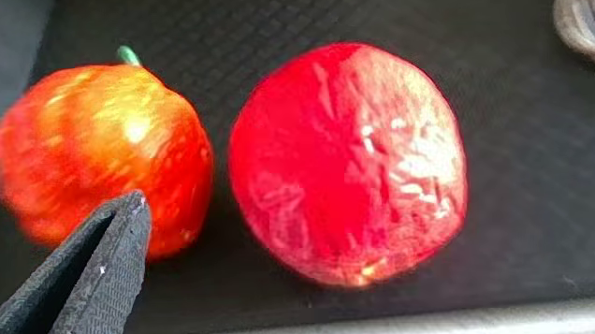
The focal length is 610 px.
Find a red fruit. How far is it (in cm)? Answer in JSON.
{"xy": [348, 161], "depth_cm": 18.0}
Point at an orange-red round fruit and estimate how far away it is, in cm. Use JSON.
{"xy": [102, 137], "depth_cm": 20.4}
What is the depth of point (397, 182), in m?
0.18
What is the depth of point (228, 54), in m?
0.31
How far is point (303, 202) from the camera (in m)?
0.18
